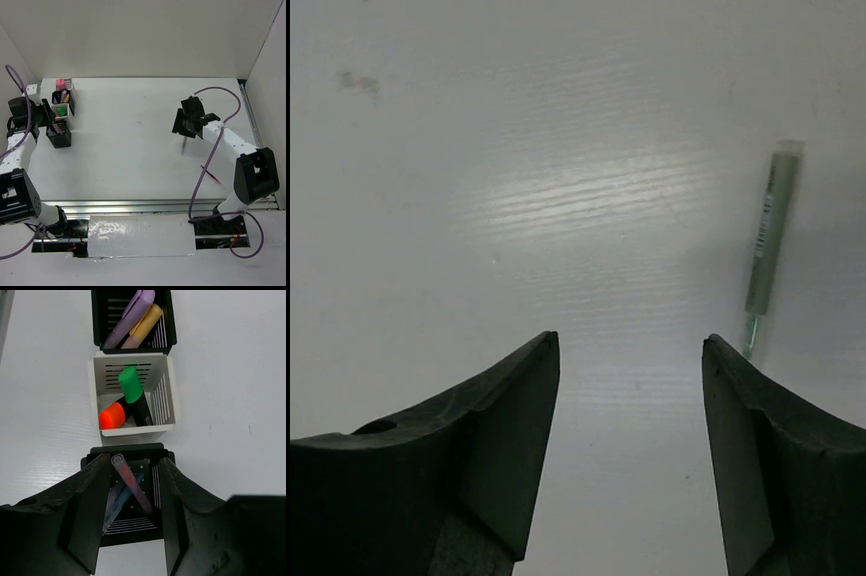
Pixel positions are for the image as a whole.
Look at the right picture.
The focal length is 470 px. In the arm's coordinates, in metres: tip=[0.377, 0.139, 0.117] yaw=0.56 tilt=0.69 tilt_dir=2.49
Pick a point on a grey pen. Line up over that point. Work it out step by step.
Grey pen: pixel (771, 240)
Where the gripper would land: (690, 280)
Offset right in the image ≈ 0.039 m
Offset up in the image ≈ 0.023 m
Image right, in the arm's axes = (cos(yaw), sin(yaw)) = (cos(0.56), sin(0.56)) = (0.847, 0.531)
Image up, in the arm's axes = (-sin(yaw), cos(yaw)) = (-0.531, 0.847)
Move = offset right × image right + offset up × image up = 0.039 × (0.847, 0.531) + 0.023 × (-0.531, 0.847) = (0.021, 0.040) m
Target = tip + move = (0.377, 0.139) + (0.021, 0.040) = (0.398, 0.179) m
Distance to move = √(0.021² + 0.040²) = 0.045 m
Lined up already (within 0.02 m)? 0.045 ≥ 0.02, so no
